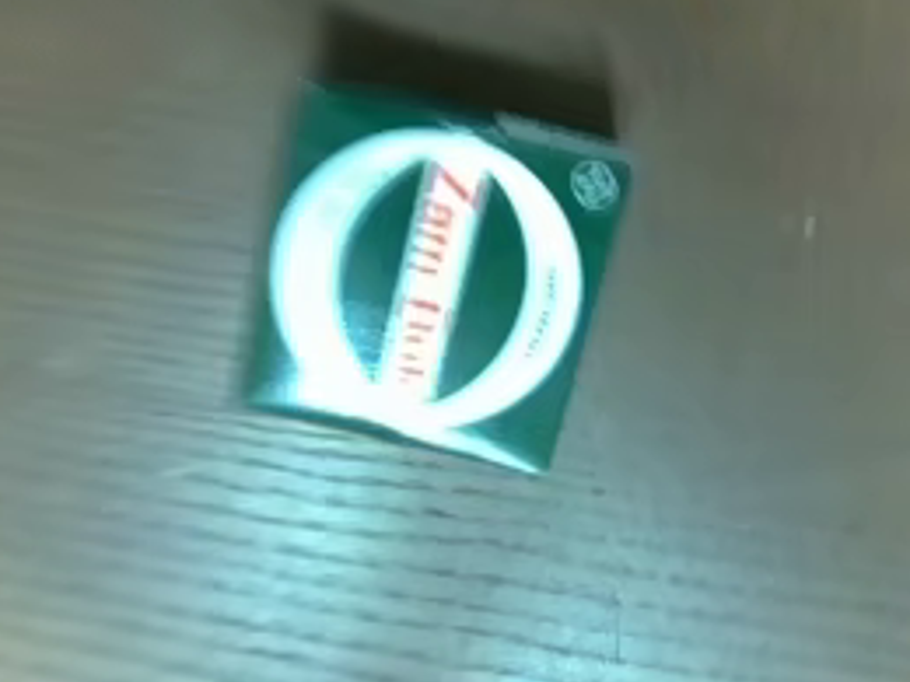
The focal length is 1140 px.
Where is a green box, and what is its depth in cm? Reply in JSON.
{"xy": [449, 211], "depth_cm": 20.5}
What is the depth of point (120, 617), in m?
0.251
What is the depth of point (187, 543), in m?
0.247
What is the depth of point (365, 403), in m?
0.214
